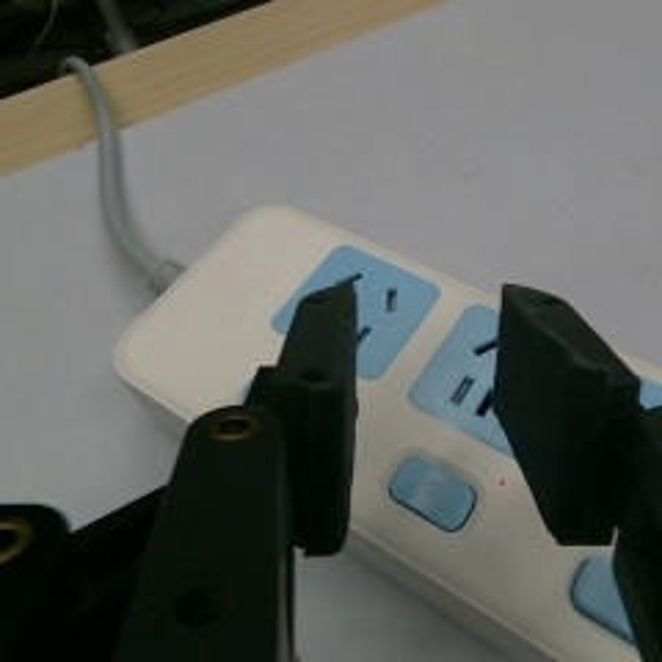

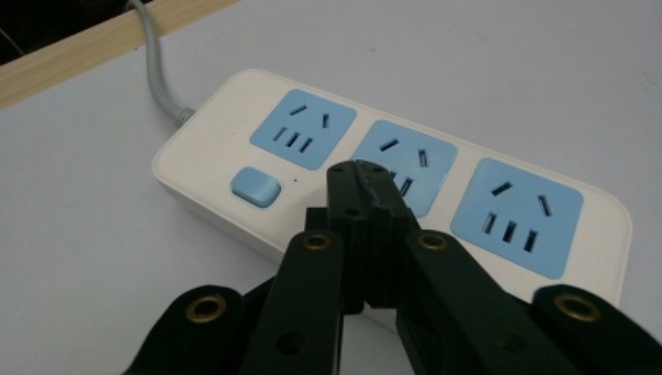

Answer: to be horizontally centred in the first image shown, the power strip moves left.
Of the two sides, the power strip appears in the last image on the right.
